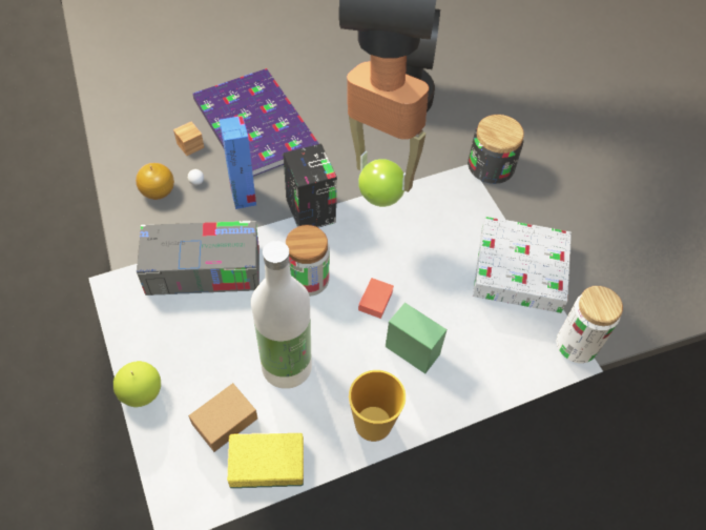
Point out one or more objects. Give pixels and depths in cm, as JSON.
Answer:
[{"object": "sponge", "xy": [266, 461], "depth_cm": 101.1}, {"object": "box", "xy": [239, 161], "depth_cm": 118.9}, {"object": "bottle", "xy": [282, 321], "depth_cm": 94.4}, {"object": "jar", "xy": [496, 148], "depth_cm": 125.8}]

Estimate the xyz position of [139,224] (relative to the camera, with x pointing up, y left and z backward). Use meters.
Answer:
(0.068, 0.358, -1.261)

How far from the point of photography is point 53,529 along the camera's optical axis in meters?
1.565

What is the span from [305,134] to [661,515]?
1121 millimetres

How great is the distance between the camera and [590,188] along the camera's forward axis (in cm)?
133.7

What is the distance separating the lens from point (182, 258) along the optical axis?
1143mm

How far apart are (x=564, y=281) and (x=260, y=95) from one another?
2.176ft

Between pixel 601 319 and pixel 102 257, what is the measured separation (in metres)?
1.348

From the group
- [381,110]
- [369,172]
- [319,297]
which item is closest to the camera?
[381,110]

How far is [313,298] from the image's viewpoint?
1191 millimetres

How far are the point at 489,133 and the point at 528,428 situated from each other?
76.9cm

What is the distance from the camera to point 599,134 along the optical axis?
141.2cm

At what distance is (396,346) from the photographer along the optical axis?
3.671 ft

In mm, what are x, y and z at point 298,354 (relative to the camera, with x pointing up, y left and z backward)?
(-123, 74, -1028)

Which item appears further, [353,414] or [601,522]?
[601,522]

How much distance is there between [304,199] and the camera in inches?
46.85

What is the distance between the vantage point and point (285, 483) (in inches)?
39.78

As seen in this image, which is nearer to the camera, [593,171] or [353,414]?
[353,414]
